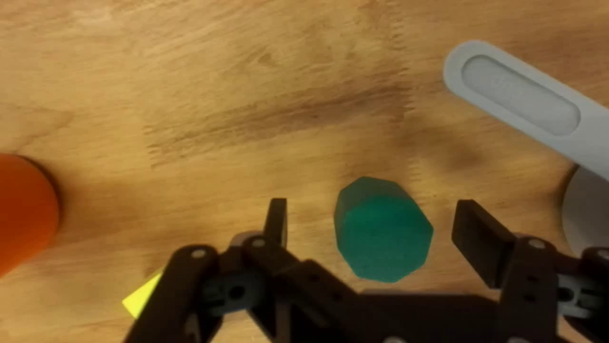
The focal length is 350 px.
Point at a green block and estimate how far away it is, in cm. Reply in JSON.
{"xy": [386, 237], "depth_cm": 13.8}
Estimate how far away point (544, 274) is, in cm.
9.4
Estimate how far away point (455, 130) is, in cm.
17.1
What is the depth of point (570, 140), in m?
0.113
